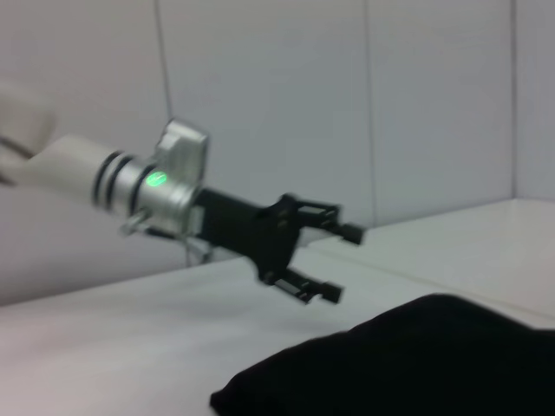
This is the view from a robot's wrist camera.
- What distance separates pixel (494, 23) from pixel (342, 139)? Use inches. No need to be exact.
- 17 in
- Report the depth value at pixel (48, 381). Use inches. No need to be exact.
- Estimated at 19 in.
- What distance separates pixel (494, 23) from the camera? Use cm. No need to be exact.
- The camera is 111 cm from pixel (494, 23).
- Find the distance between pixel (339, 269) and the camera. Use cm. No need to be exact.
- I'd estimate 77 cm.
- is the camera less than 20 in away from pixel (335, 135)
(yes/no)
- No.
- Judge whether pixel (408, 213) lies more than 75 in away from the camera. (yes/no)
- No.
